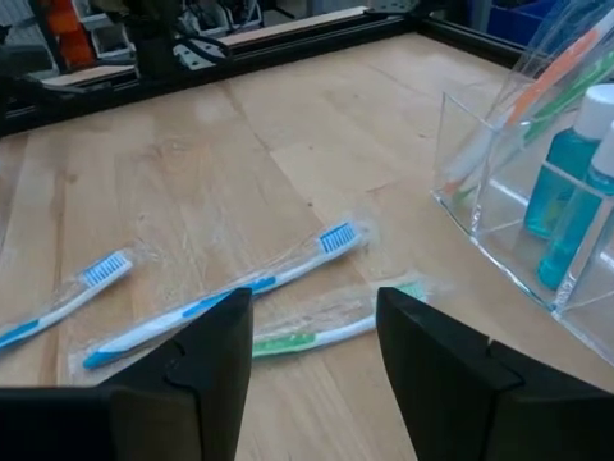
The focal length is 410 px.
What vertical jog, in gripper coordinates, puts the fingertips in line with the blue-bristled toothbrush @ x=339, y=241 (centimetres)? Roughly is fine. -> down by 4 centimetres
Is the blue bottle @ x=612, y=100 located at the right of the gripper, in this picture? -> yes
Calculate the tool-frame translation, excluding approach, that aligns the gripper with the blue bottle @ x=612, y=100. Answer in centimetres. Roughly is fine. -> right by 15 centimetres, up by 5 centimetres
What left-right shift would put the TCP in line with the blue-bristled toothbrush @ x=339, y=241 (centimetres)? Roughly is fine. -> right by 3 centimetres
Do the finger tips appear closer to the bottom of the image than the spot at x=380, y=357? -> no
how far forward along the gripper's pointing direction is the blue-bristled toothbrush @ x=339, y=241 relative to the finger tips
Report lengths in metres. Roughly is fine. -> 0.15 metres
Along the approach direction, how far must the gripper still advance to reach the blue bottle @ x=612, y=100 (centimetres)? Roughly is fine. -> 11 centimetres
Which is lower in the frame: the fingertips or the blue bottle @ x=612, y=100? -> the fingertips
